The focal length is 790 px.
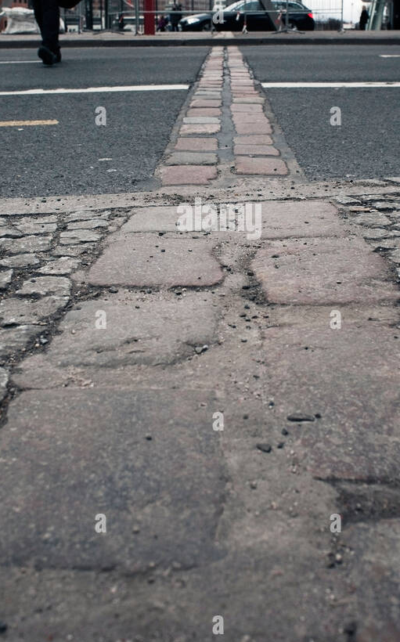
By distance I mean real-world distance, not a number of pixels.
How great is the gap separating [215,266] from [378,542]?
3.95ft

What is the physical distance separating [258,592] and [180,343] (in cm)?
78

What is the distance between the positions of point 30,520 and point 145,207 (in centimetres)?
180

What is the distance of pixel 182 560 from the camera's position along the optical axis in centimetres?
112

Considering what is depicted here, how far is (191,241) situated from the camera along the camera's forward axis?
96.5 inches

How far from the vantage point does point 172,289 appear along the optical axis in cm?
208

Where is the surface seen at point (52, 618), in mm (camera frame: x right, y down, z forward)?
(-186, 374, 1042)

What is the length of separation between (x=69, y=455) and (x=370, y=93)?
4792mm

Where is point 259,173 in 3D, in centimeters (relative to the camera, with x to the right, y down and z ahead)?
(25, -63, 331)

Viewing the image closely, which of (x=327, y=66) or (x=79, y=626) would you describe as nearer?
(x=79, y=626)

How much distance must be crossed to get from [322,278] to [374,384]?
0.61m

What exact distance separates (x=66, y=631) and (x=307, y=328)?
99 centimetres

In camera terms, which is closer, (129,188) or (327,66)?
(129,188)

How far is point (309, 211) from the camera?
9.09ft

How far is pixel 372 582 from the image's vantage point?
3.52ft

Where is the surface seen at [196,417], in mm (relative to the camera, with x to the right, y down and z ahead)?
(-5, 175, 1470)

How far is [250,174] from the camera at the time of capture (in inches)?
130

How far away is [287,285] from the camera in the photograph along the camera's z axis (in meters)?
2.10

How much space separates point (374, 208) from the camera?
9.22 ft

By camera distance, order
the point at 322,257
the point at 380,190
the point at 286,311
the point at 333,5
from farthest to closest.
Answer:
the point at 333,5 > the point at 380,190 > the point at 322,257 > the point at 286,311

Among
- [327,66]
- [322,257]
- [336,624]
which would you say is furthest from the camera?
[327,66]

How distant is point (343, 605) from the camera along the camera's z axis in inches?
40.8

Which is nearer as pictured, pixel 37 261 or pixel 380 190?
pixel 37 261
